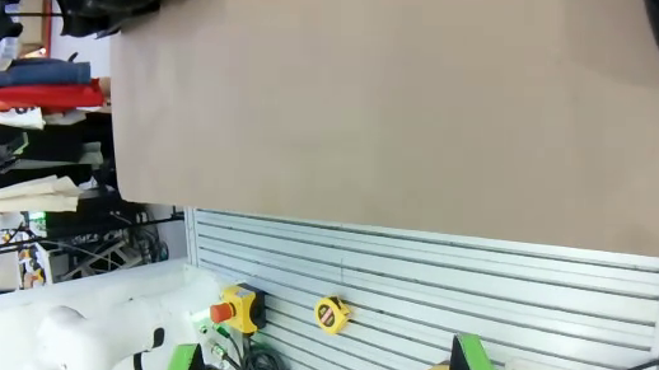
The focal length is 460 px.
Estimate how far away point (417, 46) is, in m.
0.427
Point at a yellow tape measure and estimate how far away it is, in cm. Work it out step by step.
Pixel: (333, 313)
Edges: (318, 301), (342, 326)
Apparent size = √((342 - 318)² + (326 - 301)²) = 35 px
Physical size ≈ 5.8 cm
Distance = focal length · physical size / apparent size = 460 · 5.8 / 35 = 76.2 cm
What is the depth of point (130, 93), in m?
0.924
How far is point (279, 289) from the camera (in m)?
0.872
